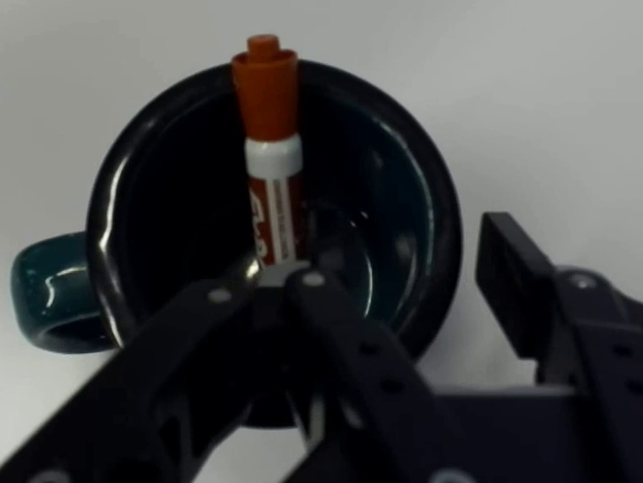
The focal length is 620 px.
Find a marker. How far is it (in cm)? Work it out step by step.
Pixel: (265, 67)
Endpoints: (245, 154), (301, 150)
Apparent size = √((301 − 245)² + (154 − 150)²) = 56 px
Physical size ≈ 1.6 cm
Distance from the camera = focal length × physical size ÷ apparent size = 620 × 1.6 ÷ 56 = 17.7 cm
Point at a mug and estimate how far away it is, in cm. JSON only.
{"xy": [166, 237], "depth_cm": 18.7}
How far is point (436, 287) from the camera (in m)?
0.162
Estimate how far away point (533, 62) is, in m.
0.300
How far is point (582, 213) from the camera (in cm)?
27.3
